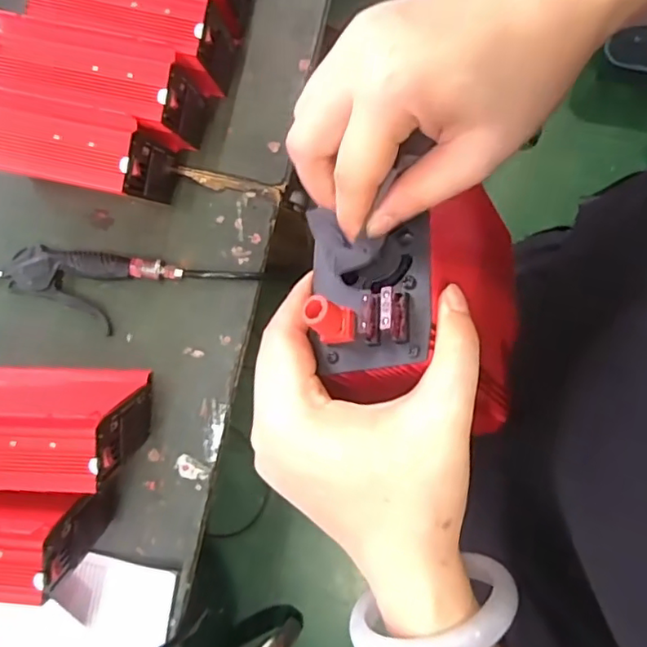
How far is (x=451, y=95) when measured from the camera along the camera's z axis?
20.3cm

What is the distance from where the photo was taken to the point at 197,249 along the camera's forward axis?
2.006 ft

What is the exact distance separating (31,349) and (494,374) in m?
0.505

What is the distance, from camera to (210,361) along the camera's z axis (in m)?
0.608

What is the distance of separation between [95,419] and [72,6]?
36.6cm

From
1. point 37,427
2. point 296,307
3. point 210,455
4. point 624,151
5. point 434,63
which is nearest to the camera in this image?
point 434,63

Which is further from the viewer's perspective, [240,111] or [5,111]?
[240,111]

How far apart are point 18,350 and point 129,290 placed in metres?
0.143

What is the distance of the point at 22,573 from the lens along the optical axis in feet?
1.469

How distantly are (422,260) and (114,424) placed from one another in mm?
342

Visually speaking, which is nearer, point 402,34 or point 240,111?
point 402,34

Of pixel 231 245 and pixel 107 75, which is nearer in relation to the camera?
pixel 107 75

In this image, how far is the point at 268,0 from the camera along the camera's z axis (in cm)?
65.1

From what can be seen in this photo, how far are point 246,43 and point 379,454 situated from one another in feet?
1.837

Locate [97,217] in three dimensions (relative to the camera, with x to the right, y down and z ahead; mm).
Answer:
(-249, -117, 615)

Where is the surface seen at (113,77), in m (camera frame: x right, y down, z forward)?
(-0.185, -0.217, 0.483)

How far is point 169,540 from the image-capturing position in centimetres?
58.8

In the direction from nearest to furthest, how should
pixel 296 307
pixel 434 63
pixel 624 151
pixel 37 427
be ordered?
pixel 434 63 → pixel 296 307 → pixel 37 427 → pixel 624 151

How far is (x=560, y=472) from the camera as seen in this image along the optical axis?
0.241 meters

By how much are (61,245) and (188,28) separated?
0.274m

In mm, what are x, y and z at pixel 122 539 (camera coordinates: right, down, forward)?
(-200, 213, 586)

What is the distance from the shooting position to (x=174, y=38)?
0.488 meters

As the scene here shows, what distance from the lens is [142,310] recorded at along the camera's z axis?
60.6 cm
